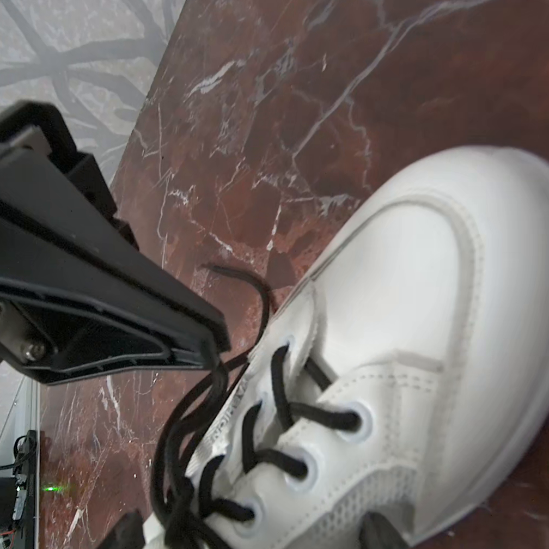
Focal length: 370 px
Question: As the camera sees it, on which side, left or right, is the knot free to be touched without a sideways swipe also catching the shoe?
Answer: Left

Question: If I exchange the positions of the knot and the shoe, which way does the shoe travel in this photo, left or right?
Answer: Left

